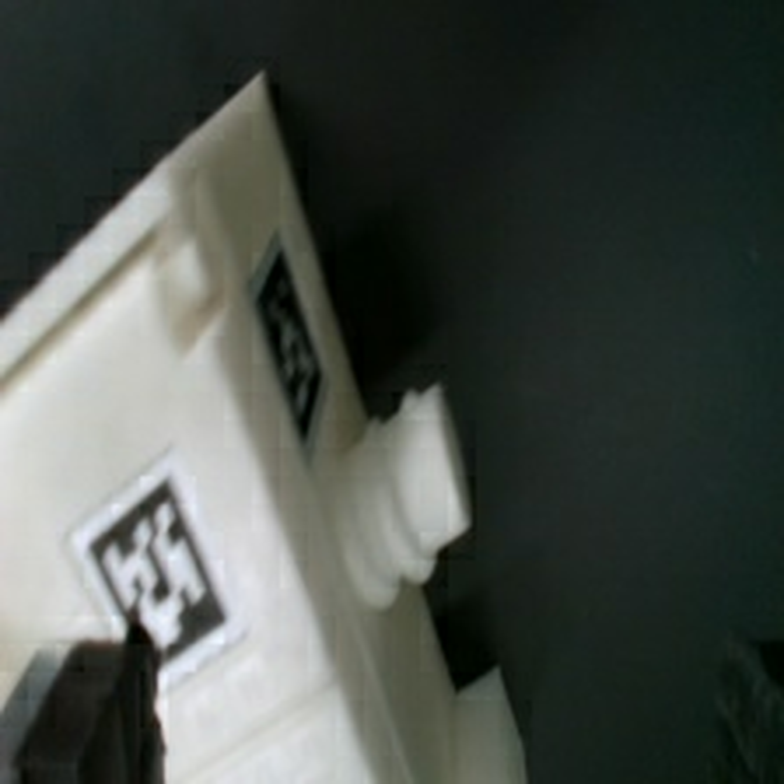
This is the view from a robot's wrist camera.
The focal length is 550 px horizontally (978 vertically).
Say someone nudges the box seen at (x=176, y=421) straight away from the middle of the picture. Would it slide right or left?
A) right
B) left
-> B
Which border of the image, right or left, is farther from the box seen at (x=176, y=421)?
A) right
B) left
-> A
